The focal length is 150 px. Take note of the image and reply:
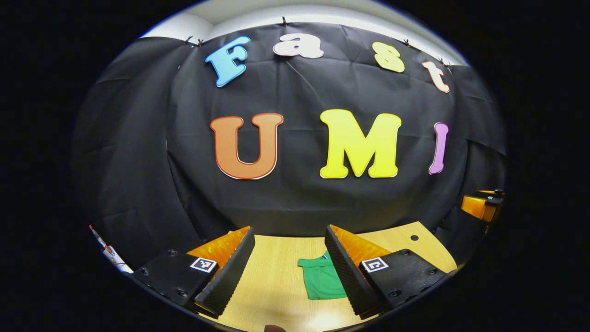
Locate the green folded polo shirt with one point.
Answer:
(322,281)

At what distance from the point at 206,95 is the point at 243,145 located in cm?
32.8

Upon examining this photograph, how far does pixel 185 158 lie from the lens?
510mm

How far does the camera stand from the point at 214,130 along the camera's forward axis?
20.98 inches

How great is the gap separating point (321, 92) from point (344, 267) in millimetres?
584

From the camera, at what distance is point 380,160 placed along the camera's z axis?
1.670 feet

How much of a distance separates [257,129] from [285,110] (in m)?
0.13

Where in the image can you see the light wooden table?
(271, 286)

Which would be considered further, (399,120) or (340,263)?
(399,120)

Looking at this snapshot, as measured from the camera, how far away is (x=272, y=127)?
0.53 m

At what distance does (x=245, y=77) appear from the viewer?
48.3 cm

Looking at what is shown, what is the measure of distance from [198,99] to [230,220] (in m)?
0.66

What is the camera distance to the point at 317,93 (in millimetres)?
491

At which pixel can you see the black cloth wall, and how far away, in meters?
(299, 202), 0.580 meters

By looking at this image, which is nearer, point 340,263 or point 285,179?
point 340,263

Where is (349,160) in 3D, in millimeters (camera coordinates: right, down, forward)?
(210, -37, 530)

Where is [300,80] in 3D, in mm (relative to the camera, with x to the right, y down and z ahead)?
(25, -391, 483)

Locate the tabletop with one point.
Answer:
(414, 238)

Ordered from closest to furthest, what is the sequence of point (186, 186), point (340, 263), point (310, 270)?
point (340, 263) → point (310, 270) → point (186, 186)

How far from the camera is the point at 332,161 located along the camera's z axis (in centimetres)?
53.3

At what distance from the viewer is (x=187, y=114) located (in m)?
0.47
